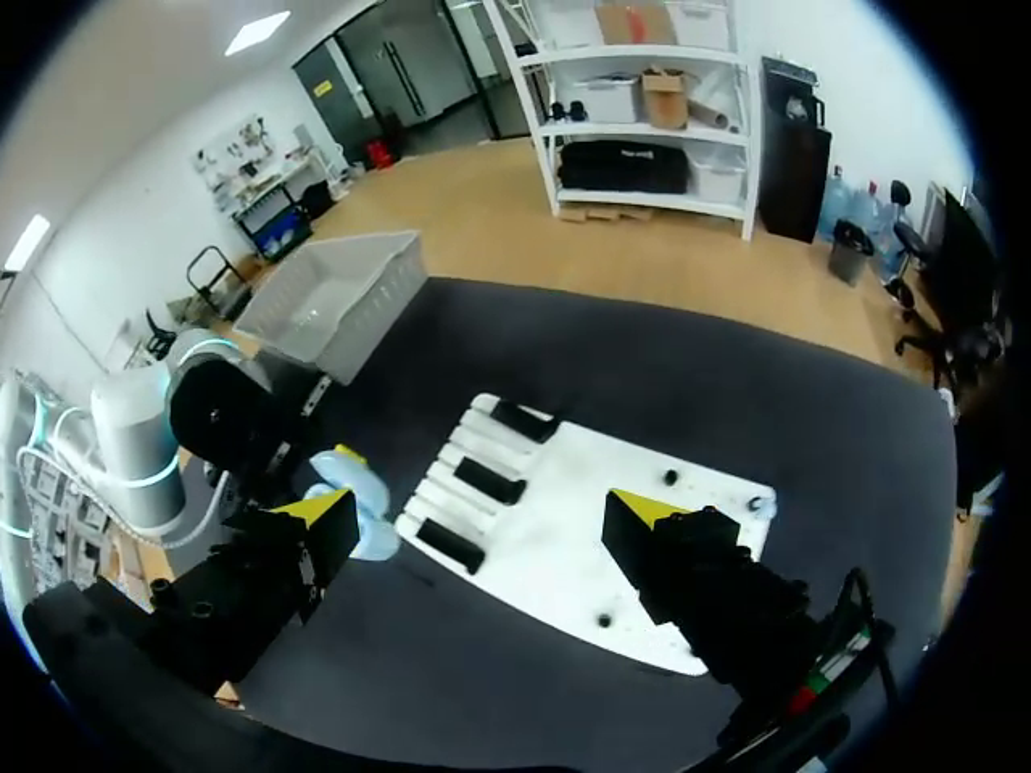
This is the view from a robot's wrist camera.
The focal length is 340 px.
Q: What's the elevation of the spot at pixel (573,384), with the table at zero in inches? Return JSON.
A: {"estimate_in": 0}
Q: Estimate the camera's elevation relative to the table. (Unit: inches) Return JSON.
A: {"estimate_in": 11}
